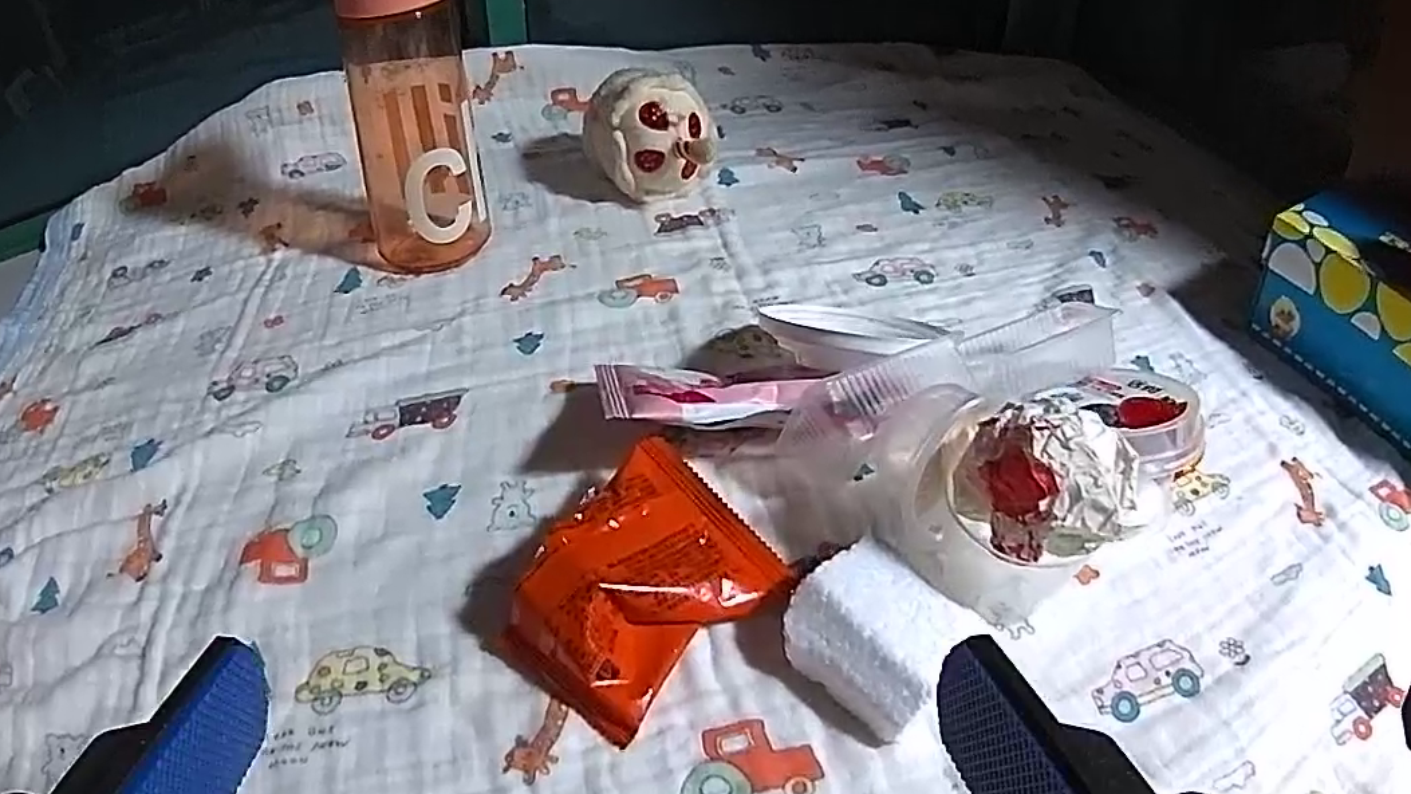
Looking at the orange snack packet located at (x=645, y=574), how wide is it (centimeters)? About 6.4 cm.
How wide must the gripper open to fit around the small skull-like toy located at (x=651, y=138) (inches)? Probably around 3.7 in.
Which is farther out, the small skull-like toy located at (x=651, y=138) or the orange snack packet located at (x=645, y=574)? The small skull-like toy is the farther one.
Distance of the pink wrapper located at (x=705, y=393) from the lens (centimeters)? Depth: 32.5 cm.
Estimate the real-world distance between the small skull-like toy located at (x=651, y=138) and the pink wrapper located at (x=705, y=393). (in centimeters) ~24.0 cm
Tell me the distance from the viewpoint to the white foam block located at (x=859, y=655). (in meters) Depth: 0.251 m.
